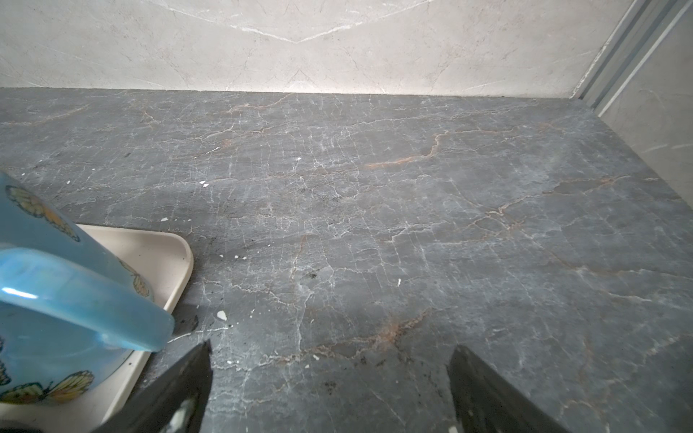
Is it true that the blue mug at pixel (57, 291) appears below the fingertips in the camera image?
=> No
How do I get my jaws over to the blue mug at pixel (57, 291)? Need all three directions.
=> Left by 107 millimeters, then up by 22 millimeters, then forward by 8 millimeters
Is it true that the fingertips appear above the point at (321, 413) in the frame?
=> Yes
